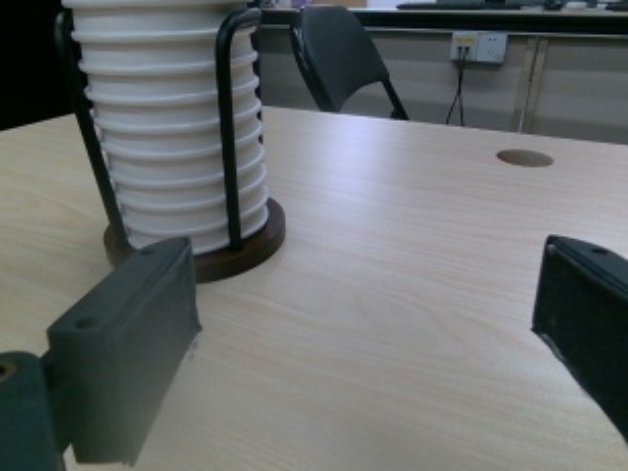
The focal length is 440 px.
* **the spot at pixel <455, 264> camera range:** 24.6 cm
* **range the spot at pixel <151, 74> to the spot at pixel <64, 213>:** 17.3 cm
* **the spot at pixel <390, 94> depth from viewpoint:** 115.0 cm
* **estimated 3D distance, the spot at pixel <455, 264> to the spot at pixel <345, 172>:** 15.8 cm
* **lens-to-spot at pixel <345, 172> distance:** 37.8 cm
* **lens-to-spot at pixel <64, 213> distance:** 31.9 cm
